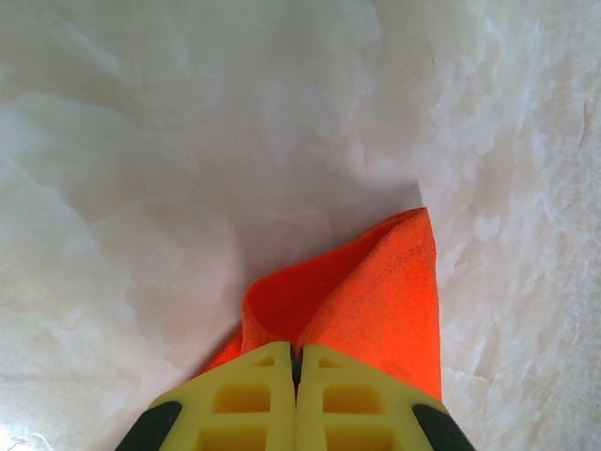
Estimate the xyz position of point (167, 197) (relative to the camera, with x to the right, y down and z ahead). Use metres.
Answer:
(-0.037, -0.009, 0.108)

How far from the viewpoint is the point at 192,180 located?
0.111 m

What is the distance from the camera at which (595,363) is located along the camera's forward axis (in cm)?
37.9

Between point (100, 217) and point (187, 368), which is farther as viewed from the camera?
point (187, 368)

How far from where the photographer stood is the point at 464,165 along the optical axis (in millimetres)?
177

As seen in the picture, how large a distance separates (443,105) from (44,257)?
157 millimetres

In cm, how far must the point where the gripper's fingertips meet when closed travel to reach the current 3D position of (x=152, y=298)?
5.0

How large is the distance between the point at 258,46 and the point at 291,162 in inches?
1.46

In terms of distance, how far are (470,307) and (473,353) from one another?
0.039 meters

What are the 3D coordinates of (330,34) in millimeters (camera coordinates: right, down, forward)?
(12, -64, 122)

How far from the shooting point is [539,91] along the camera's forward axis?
0.639 feet

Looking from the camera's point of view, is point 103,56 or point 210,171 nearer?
point 103,56

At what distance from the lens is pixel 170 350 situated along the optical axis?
0.121 metres

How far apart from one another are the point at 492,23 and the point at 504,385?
0.808 ft

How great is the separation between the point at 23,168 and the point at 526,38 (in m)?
0.214

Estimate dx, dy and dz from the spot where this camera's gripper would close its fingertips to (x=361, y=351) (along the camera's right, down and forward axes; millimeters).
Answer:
(27, 18, 62)

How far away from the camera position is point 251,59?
0.361 ft

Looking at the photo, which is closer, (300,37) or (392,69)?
(300,37)

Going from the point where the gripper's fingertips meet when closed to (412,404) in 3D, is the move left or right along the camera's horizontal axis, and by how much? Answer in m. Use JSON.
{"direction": "right", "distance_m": 0.020}

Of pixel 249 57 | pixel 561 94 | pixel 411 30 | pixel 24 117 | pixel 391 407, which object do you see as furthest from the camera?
pixel 561 94

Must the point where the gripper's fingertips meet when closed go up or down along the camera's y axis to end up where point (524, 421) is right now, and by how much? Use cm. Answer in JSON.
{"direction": "down", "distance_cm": 13.2}

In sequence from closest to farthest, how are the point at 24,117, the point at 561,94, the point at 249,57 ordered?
1. the point at 24,117
2. the point at 249,57
3. the point at 561,94

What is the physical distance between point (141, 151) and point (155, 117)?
0.033ft

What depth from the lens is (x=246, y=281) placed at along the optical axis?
130 mm

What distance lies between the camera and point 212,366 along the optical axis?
5.09 inches

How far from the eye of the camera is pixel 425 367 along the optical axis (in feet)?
0.615

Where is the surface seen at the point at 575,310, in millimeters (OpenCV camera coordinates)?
(237, 69, 308)
